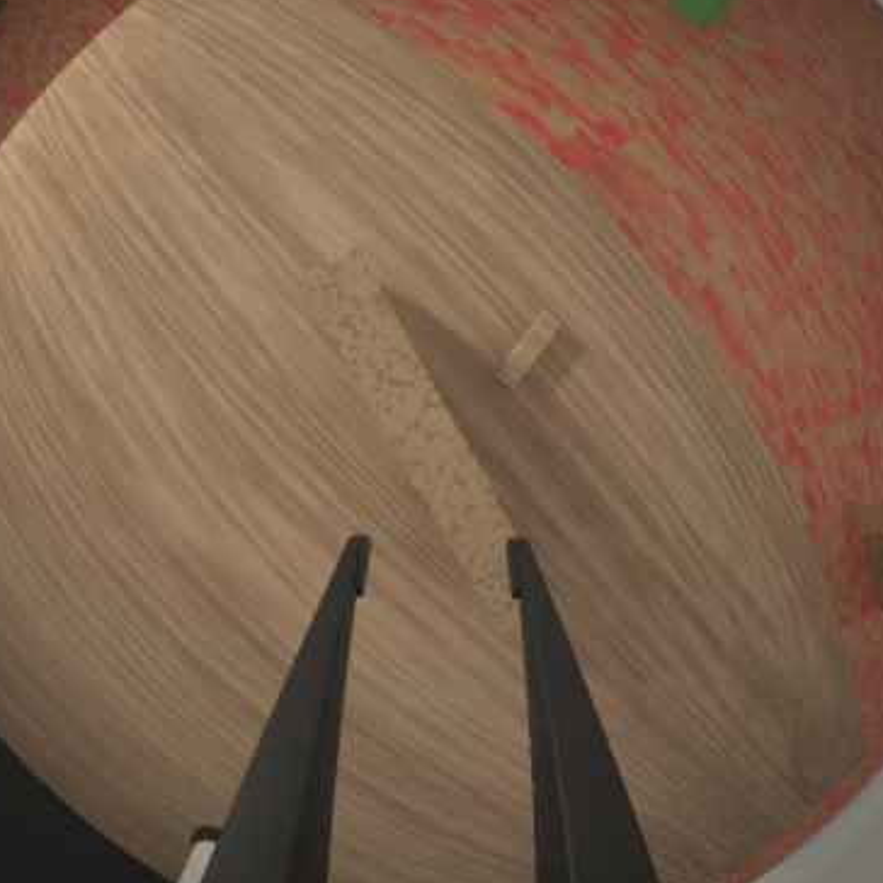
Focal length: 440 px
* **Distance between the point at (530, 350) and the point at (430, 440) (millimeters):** 92 mm
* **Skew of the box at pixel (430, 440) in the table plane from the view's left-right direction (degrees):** 61°
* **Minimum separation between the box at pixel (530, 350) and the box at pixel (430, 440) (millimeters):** 35 mm
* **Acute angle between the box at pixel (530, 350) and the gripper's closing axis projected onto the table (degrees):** 53°
